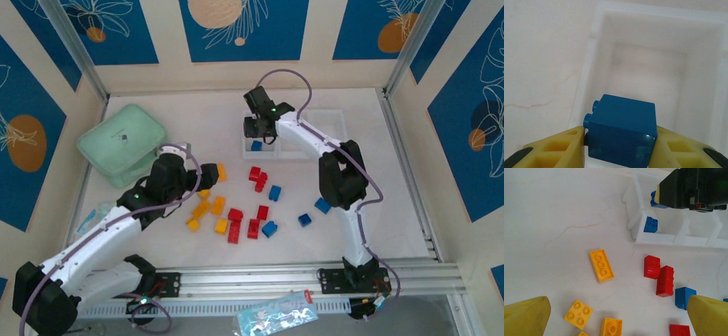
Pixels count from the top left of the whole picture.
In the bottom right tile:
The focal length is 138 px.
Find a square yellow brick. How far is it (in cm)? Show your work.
Position in the image: (578, 314)
Edges: (569, 308), (587, 319)
Apparent size = sqrt((587 - 569)^2 + (319 - 308)^2) = 21 px
True size ≈ 3.1 cm
Distance from the camera = focal length * true size / apparent size = 138 * 3.1 / 21 = 20.4 cm
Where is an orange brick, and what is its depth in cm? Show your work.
Position in the image: (611, 329)
Edges: (600, 326), (622, 328)
Apparent size = sqrt((622 - 600)^2 + (328 - 326)^2) = 22 px
True size ≈ 3.6 cm
Distance from the camera = focal length * true size / apparent size = 138 * 3.6 / 22 = 22.6 cm
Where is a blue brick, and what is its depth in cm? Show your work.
Position in the image: (685, 297)
Edges: (680, 308), (687, 287)
Apparent size = sqrt((687 - 680)^2 + (308 - 287)^2) = 22 px
True size ≈ 4.9 cm
Distance from the camera = focal length * true size / apparent size = 138 * 4.9 / 22 = 30.7 cm
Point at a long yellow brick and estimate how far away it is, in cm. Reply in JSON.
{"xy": [601, 265], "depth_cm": 27.9}
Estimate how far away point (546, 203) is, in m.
0.300
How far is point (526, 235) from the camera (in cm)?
25.8
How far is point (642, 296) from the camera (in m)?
0.290
